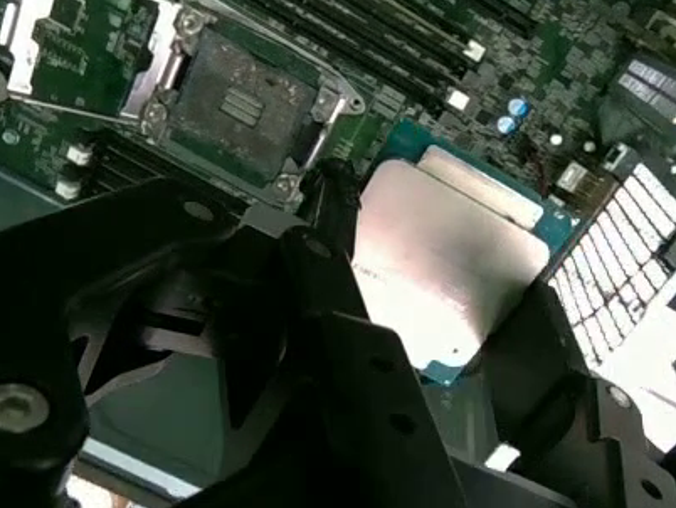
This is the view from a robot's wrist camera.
the black square socket at x=241, y=95 z distance from camera (inches):
13
the cpu at x=439, y=259 distance to camera (inches):
6
pixel x=396, y=71 farther than pixel x=512, y=401 by (inches):
7
which nearer pixel x=298, y=227 vs pixel x=236, y=96:
pixel x=298, y=227
dist pixel x=142, y=177 to the black square socket at x=241, y=95 (inches):
3
farther from lens, pixel x=81, y=256 or pixel x=142, y=177:
pixel x=142, y=177
depth reading for pixel x=237, y=22 (inches):
12
